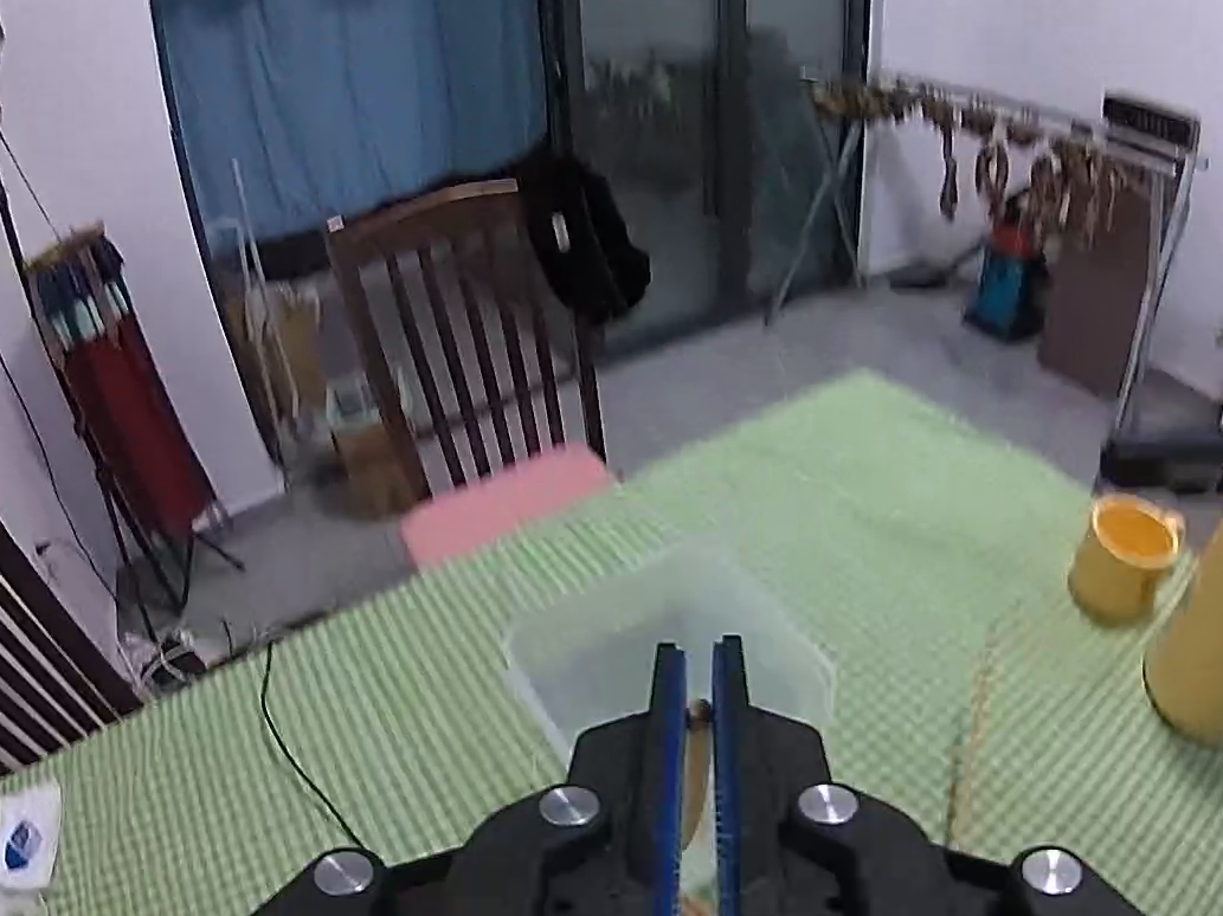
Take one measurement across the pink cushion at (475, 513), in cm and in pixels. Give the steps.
True size ≈ 35.8 cm
Opposite edges: (404, 544), (600, 460)
Size in the image = sqrt((600 - 404)^2 + (544 - 460)^2) = 213 px
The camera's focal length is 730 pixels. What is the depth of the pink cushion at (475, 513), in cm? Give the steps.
Distance from the camera = focal length * true size / size in the image = 730 * 35.8 / 213 = 122.7 cm
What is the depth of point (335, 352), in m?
2.398
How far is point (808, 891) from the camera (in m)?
0.072
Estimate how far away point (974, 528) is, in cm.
71.9
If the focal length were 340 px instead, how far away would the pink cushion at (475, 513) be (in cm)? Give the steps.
Distance from the camera = focal length * true size / size in the image = 340 * 35.8 / 213 = 57.1 cm
